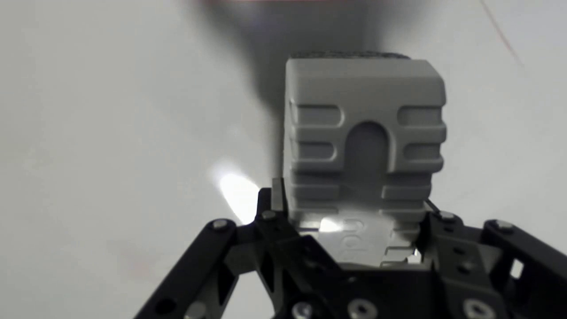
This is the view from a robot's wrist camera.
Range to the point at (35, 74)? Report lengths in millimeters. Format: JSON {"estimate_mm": 179}
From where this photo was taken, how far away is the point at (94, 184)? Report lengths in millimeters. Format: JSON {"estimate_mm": 230}
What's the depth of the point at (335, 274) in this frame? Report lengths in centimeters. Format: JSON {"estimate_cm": 8.3}
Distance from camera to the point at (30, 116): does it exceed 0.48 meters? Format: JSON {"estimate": false}
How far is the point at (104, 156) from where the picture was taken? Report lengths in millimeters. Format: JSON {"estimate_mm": 219}
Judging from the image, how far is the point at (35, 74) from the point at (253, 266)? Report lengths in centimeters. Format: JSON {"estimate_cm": 17.3}
